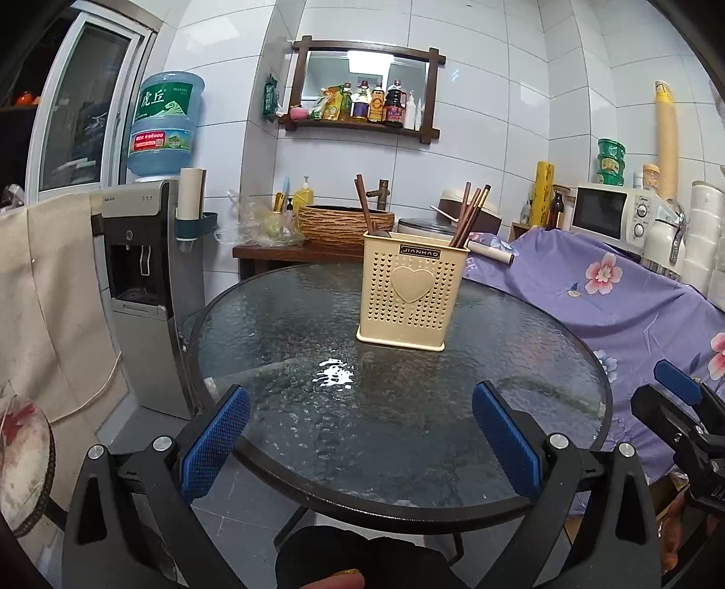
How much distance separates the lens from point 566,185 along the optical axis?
103.7 centimetres

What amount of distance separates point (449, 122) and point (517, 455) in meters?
1.49

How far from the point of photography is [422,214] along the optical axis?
131.8 cm

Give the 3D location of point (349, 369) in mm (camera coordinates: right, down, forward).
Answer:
(-16, 81, 342)

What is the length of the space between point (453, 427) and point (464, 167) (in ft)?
4.38

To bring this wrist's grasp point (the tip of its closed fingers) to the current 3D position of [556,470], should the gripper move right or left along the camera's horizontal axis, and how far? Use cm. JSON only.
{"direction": "right", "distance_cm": 5.3}

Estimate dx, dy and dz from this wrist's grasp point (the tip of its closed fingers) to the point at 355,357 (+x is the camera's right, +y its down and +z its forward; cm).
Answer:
(-0.8, 3.6, 23.9)

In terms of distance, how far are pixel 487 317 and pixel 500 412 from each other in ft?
1.68

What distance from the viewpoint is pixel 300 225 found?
3.311ft

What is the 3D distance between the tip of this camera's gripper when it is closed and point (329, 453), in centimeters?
13.3

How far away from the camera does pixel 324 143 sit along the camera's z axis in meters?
1.18

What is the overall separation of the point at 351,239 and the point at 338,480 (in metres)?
0.85

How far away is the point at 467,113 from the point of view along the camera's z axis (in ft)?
3.62

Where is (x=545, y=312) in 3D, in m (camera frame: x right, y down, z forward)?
(0.482, 0.021, 0.618)

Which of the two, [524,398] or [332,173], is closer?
[524,398]

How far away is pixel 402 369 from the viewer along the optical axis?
1.149 feet

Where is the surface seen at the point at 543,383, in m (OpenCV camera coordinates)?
(0.267, 0.115, 0.335)

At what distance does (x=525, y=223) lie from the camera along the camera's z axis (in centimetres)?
126.1

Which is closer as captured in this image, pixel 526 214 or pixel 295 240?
pixel 295 240

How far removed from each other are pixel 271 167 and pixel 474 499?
1382 mm

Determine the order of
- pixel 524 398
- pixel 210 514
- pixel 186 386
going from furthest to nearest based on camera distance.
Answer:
pixel 186 386 → pixel 210 514 → pixel 524 398

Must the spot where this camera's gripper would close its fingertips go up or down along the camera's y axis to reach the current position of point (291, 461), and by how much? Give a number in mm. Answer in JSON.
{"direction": "down", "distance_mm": 98}

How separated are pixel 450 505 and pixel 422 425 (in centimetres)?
9.8

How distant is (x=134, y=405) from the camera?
2.897 feet

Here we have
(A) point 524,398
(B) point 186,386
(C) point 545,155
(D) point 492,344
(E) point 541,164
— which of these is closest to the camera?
(A) point 524,398

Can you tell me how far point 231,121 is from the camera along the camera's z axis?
0.78 meters
